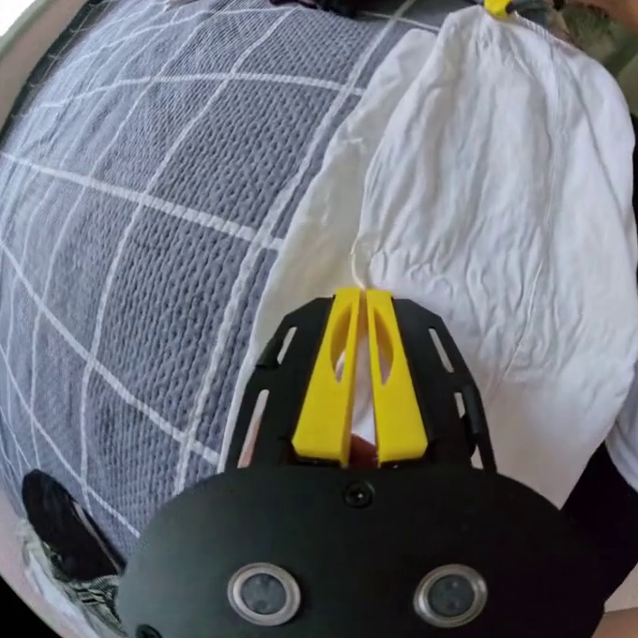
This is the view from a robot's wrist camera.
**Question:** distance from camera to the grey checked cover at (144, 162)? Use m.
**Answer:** 0.233 meters.

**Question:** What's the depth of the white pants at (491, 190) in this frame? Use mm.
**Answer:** 157 millimeters.

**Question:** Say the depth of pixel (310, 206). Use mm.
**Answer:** 190 millimeters.

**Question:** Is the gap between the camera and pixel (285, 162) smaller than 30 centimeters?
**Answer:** Yes.

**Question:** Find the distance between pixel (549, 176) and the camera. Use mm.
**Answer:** 143 millimeters.

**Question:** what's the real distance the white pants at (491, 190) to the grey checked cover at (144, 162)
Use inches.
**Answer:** 13.8 inches.

